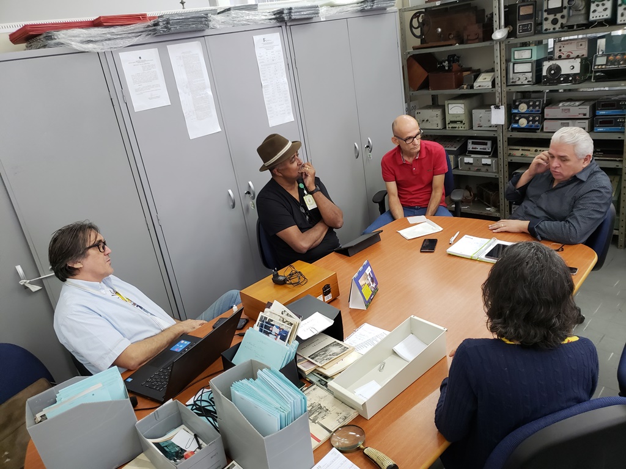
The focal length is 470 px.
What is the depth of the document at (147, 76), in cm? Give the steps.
Endpoints: (137, 50), (151, 109)
Actual size ~ 32.6 cm
Apparent size = sqrt((151 - 137)**2 + (109 - 50)**2) = 61 px
Distance = focal length * actual size / apparent size = 470 * 32.6 / 61 = 251.2 cm
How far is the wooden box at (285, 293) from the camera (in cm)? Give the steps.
Endpoints: (241, 299), (336, 276)
Actual size ~ 44.4 cm
Apparent size = sqrt((336 - 241)**2 + (299 - 276)**2) = 98 px
Distance = focal length * actual size / apparent size = 470 * 44.4 / 98 = 212.9 cm
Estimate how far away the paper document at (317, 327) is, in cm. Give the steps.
Endpoints: (297, 336), (327, 317)
Actual size ~ 12.6 cm
Apparent size = sqrt((327 - 297)**2 + (336 - 317)**2) = 36 px
Distance = focal length * actual size / apparent size = 470 * 12.6 / 36 = 164.5 cm
